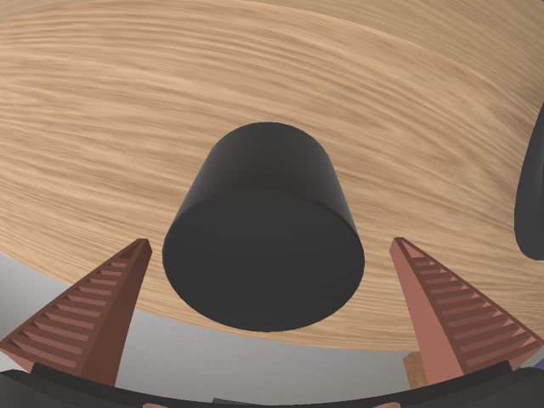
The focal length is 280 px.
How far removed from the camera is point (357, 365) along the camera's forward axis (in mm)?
1593

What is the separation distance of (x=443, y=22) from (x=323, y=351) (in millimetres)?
1686

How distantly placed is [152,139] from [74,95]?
4.2 centimetres

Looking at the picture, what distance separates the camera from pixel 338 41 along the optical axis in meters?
0.08

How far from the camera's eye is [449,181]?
0.11m

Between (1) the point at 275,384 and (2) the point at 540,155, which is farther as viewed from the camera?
(1) the point at 275,384

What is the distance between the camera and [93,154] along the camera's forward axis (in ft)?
0.35

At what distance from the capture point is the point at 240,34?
0.274 ft

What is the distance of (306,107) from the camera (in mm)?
98

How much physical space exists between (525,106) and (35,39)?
0.731 feet

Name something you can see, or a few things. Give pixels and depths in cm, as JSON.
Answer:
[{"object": "cylinder", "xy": [264, 234], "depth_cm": 6.5}]

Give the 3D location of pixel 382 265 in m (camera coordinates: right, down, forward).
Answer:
(0.058, 0.033, 0.140)

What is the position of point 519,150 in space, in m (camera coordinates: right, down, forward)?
(0.123, -0.027, 0.100)

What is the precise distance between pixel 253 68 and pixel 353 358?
1.83 meters

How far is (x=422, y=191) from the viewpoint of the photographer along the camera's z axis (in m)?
0.12

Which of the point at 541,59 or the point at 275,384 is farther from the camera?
the point at 275,384

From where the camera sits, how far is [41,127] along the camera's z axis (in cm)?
10.0

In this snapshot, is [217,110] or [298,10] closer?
[298,10]
